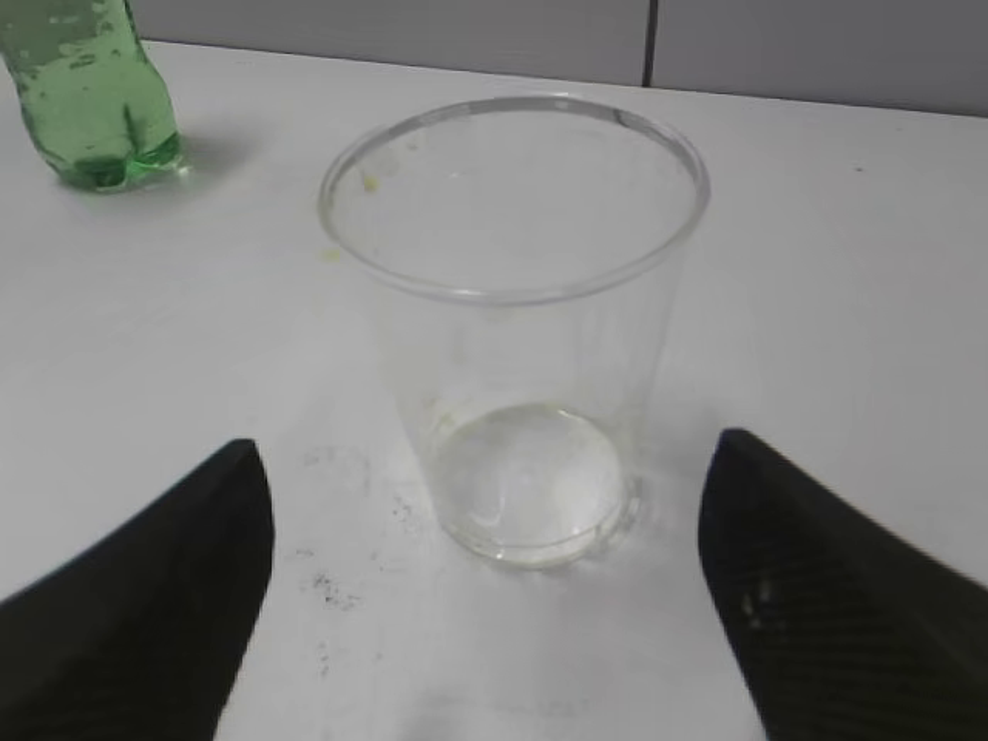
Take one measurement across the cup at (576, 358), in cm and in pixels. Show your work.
True span ≈ 10.7 cm
Endpoints: (477, 102), (630, 498)
Span in the image = √((630 − 477)² + (498 − 102)²) = 425 px
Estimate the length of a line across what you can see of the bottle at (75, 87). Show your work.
True span ≈ 5.4 cm
Endpoints: (22, 106), (149, 63)
Span in the image = √((149 − 22)² + (106 − 63)²) = 134 px
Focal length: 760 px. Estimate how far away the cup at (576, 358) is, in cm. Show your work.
Depth = focal length × true span ÷ span in the image = 760 × 10.7 ÷ 425 = 19.1 cm
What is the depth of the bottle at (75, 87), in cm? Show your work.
Depth = focal length × true span ÷ span in the image = 760 × 5.4 ÷ 134 = 30.6 cm
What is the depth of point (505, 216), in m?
0.20
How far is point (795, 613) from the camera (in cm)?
9.4
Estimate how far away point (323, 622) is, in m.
0.18
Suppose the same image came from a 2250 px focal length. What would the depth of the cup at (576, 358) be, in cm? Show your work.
Depth = focal length × true span ÷ span in the image = 2250 × 10.7 ÷ 425 = 56.6 cm
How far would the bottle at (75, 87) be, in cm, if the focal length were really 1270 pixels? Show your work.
Depth = focal length × true span ÷ span in the image = 1270 × 5.4 ÷ 134 = 51.2 cm
